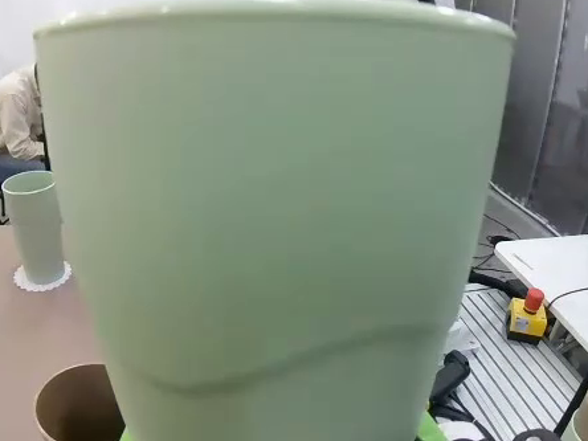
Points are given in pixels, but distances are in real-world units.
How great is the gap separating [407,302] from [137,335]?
0.039m

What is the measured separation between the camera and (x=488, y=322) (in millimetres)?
920

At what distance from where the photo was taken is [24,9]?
2.568 metres

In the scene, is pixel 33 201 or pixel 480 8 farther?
pixel 480 8

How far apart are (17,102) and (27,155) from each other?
248 mm

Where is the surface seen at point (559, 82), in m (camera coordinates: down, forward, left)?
(-0.938, 2.851, -1.823)

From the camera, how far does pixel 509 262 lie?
101.1 cm

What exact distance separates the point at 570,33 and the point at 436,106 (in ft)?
11.156

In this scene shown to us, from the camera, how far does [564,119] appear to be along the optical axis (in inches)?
112.18

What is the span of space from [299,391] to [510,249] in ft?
3.668

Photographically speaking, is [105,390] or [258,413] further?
[105,390]

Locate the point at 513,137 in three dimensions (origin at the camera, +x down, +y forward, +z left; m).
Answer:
(-0.643, 3.422, -1.700)

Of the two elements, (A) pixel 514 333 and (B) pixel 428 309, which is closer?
(B) pixel 428 309

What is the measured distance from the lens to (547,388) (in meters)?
0.745

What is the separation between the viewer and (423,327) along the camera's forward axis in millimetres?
72

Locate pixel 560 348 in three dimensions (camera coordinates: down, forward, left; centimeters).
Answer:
(25.9, 84.5, -54.1)

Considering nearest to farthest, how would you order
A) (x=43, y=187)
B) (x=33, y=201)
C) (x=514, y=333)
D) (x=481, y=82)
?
(x=481, y=82), (x=33, y=201), (x=43, y=187), (x=514, y=333)

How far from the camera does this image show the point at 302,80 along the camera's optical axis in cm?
4.9

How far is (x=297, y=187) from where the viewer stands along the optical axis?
2.12 inches

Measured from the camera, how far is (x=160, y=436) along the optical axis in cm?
7.5

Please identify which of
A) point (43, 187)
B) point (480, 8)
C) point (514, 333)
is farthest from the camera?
point (480, 8)

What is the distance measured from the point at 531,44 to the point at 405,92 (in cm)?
367.7

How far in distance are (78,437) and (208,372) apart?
0.359 m
